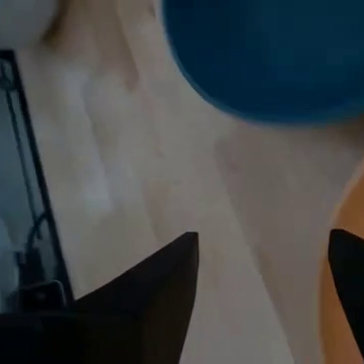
[request] Horizontal and vertical move so the jaws point at the teal bowl near (331, 50)? Answer in a sentence.
[reply] Go 4.5 cm right and 6.2 cm up.
[request] how much further does the gripper need to advance to be level with the teal bowl near (331, 50)
Tell me briefly.
[reply] 10.4 cm or so.
